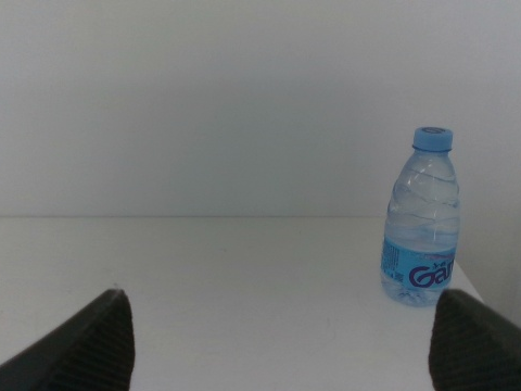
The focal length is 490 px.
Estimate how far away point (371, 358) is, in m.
0.398
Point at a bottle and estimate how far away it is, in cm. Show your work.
Pixel: (422, 222)
Endpoints: (412, 305), (434, 127)
Apparent size = sqrt((434 - 412)**2 + (305 - 127)**2) = 179 px
Actual size ~ 16.5 cm
Depth = focal length * actual size / apparent size = 490 * 16.5 / 179 = 45.2 cm
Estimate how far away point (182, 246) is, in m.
0.581
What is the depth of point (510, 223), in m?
0.658
